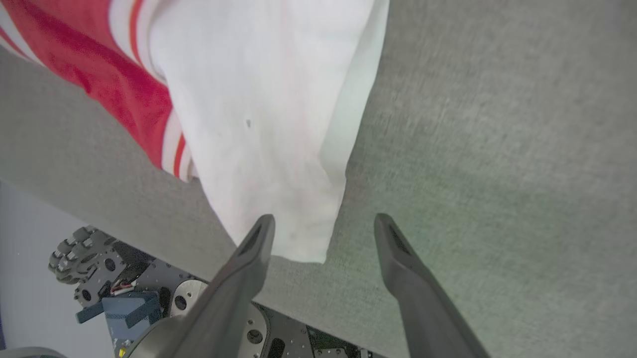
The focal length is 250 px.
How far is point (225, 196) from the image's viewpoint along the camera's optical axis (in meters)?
0.135

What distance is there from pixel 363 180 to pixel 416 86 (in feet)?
0.161

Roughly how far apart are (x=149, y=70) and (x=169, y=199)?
0.253 ft

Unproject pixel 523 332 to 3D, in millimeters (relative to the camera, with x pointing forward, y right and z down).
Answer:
(127, 110, 72)

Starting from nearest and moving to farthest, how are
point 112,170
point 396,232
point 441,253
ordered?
point 396,232, point 441,253, point 112,170

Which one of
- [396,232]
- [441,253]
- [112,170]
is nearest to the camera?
[396,232]

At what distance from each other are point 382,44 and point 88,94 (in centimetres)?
17.8

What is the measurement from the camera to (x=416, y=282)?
2.90 inches

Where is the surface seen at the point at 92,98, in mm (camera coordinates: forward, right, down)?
(152, -143, -63)

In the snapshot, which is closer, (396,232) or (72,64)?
(396,232)

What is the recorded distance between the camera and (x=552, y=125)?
102mm

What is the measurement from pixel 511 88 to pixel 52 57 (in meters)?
0.255

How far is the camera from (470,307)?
13.1 cm

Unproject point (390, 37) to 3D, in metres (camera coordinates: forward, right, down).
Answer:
(0.109, 0.032, -0.071)

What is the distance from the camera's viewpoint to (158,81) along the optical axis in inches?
5.27

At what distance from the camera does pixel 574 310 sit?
0.384 feet

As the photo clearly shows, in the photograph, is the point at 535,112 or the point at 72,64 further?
the point at 72,64

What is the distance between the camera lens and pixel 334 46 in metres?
0.106

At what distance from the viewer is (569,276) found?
11.4 cm

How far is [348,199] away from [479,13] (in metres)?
0.099

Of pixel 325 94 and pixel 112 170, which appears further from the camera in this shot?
pixel 112 170

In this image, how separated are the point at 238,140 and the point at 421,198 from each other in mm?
97

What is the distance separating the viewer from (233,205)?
0.136m
